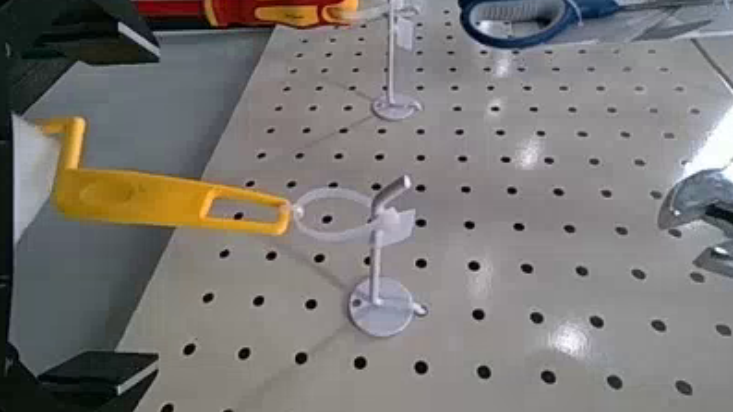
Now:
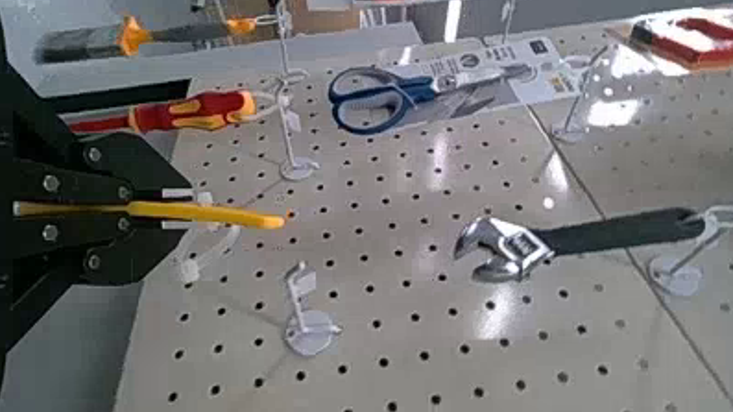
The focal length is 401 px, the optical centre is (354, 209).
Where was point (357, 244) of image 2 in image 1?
[461, 206]
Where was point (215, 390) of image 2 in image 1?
[243, 354]
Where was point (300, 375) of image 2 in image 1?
[359, 362]
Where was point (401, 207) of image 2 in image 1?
[527, 170]
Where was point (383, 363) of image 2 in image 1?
[482, 372]
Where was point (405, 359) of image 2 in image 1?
[518, 374]
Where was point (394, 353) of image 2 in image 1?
[500, 362]
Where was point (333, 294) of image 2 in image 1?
[421, 263]
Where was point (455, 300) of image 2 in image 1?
[598, 305]
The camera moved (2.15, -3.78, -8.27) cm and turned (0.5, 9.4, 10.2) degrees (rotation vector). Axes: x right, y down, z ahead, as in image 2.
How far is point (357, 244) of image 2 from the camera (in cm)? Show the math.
Same point in image 1: (461, 206)
Lens distortion: small
With the camera's turn undone = (461, 206) rotated by (-0.5, -9.4, -10.2) degrees = (391, 197)
Disparity in y = 197 - 244 = -47 px
Pixels from centre = 197 - 209 = -12 px
Depth = (focal length · move down - pixels from centre · move ahead) / disparity = (401 · (-3.78) - (-12) · (-8.27)) / (-47) = (-1515.78 - 99.24) / (-47) = -1615.02 / (-47) = 34.4 cm
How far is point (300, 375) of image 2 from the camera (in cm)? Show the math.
Same point in image 1: (359, 362)
Lens distortion: small
With the camera's turn undone = (359, 362) rotated by (-0.5, -9.4, -10.2) degrees = (321, 369)
Disparity in x = 321 - 300 = 21 px
Pixels from centre = 321 - 354 = -33 px
Depth = (focal length · move right - pixels from centre · move ahead) / disparity = (401 · 2.15 - (-33) · (-8.27)) / 21 = (862.15 - 272.91) / 21 = 589.24 / 21 = 28.1 cm
